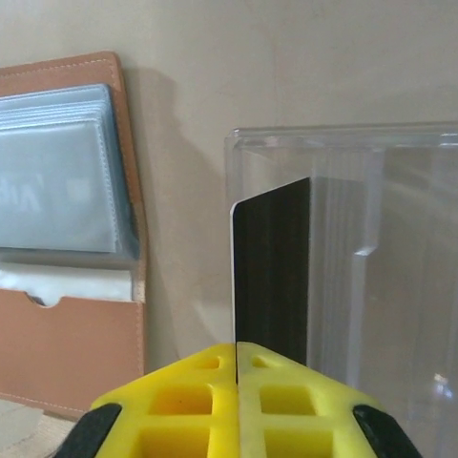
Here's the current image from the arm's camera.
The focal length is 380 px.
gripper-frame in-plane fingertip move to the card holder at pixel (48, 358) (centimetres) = 8.9 left / 6.2 down
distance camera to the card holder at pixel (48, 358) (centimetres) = 17.6
